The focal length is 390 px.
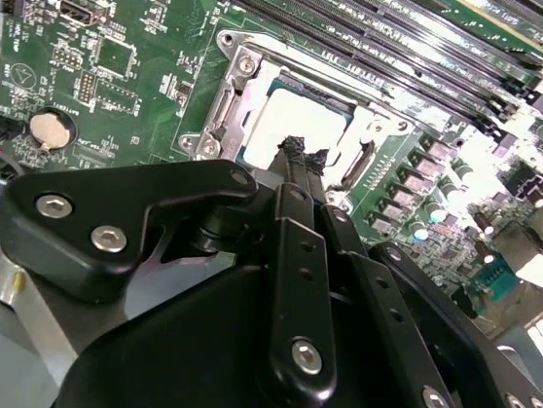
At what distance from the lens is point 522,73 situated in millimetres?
171

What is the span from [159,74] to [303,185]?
0.316 ft

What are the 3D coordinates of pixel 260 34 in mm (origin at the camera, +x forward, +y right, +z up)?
(168, -5, 75)

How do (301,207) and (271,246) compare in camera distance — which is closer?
(271,246)

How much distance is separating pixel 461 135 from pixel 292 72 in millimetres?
92

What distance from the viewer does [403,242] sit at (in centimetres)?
23.3

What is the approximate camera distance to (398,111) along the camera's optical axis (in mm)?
187

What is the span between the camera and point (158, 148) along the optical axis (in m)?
0.203

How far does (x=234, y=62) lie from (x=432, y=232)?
0.148m

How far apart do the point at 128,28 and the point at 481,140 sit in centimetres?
17.8

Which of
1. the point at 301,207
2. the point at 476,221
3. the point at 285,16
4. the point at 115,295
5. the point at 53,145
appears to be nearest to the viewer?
the point at 115,295

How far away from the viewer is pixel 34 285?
6.9cm

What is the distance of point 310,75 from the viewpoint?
0.176m

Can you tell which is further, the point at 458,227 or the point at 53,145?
the point at 458,227

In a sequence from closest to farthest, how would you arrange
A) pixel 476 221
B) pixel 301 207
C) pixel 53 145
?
pixel 301 207 → pixel 53 145 → pixel 476 221

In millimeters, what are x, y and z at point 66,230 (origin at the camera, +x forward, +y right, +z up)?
(68, -37, -5)

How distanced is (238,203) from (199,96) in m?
0.098

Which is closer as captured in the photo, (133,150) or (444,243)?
(133,150)

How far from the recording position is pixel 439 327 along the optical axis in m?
0.100

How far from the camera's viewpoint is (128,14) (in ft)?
0.546

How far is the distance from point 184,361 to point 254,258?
4.0 cm

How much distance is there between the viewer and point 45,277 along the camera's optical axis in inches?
2.74

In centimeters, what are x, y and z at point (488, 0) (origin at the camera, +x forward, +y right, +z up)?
(15.5, 8.8, 8.3)
